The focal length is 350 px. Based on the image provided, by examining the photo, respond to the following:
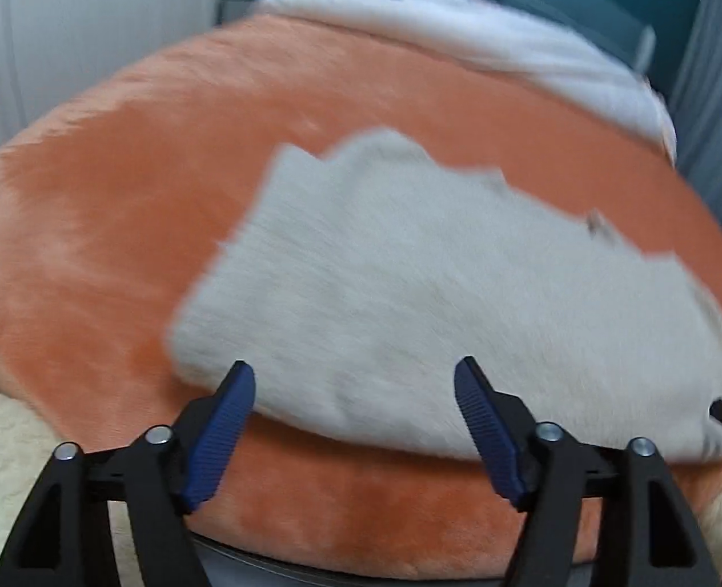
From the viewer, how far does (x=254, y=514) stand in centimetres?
13.2

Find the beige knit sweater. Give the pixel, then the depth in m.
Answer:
[440,310], 0.188 m

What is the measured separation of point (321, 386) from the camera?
145 mm

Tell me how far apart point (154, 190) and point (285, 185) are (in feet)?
0.376

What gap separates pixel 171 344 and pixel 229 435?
0.203 feet

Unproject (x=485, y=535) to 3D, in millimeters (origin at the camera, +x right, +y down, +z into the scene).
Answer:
(65, 127, 144)

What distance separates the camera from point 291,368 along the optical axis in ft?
0.475

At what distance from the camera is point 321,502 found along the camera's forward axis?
0.142 m

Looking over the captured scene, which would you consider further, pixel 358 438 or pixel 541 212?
pixel 541 212

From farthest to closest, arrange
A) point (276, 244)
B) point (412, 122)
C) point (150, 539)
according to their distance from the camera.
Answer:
1. point (412, 122)
2. point (276, 244)
3. point (150, 539)

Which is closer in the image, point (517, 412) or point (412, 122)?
point (517, 412)

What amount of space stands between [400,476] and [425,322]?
0.080m

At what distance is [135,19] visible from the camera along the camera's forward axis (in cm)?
81.1

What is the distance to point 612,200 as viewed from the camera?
0.445 m

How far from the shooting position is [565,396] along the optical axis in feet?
0.575

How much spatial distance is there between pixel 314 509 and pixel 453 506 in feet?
0.226

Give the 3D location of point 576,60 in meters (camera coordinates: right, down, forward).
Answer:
(0.765, -0.794, 0.857)

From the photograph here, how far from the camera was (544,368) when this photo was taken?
0.607ft

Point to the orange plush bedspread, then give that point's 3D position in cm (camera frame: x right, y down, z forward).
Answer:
[85,242], at (-18.8, -3.2, 18.5)
